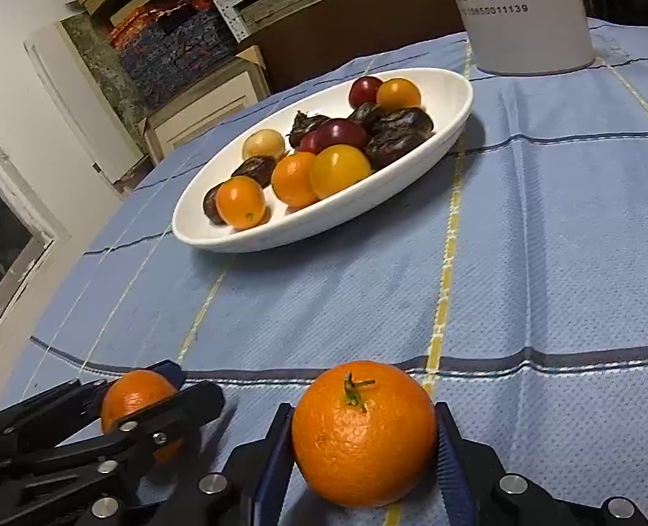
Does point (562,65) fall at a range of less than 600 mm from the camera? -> Yes
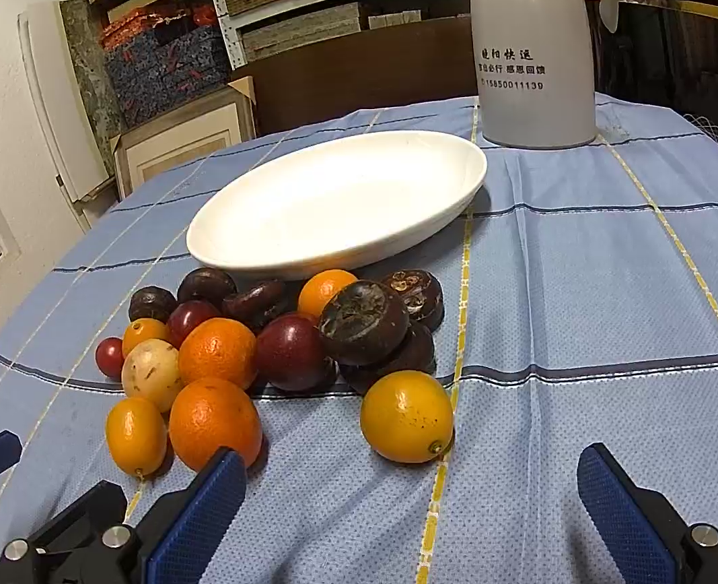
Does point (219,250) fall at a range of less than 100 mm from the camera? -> No
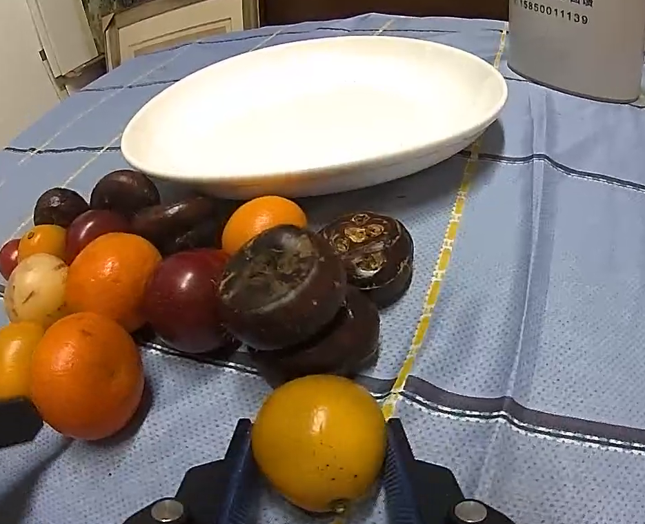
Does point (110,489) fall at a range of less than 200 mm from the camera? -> Yes
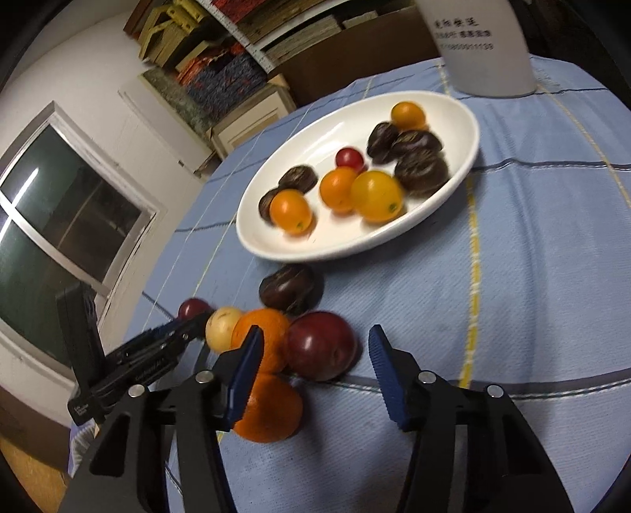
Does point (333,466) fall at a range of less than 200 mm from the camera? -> Yes
